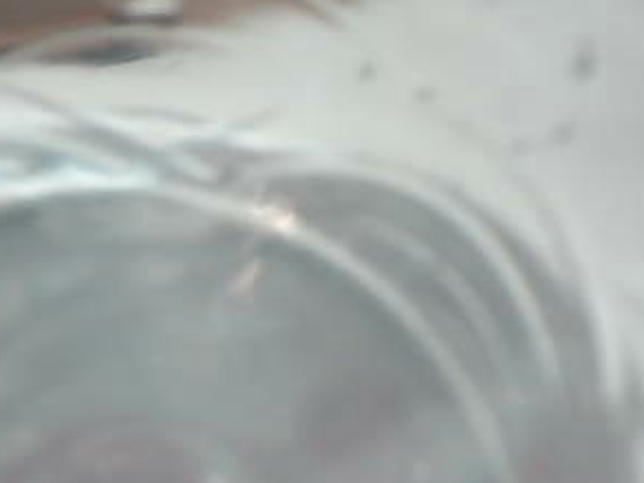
Give me the range from the camera to pixel (576, 115). In inches, please. Return JSON.
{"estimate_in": 18.3}
Give me the range from the camera to pixel (45, 365). In inches, please. Return JSON.
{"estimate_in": 11.5}
Give me the range from the camera to pixel (462, 462). In inches, please. Return JSON.
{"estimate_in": 10.6}
Give me the range from the camera to pixel (470, 250). In inches, please. Return JSON.
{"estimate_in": 14.1}
Give me the range from the camera to pixel (466, 309). In inches, please. Return JSON.
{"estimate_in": 12.9}
Give me the range from the camera to pixel (640, 477). In inches, please. Return JSON.
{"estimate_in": 10.5}
depth of pixel (519, 466)
In inches, please. Return JSON.
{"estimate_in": 10.6}
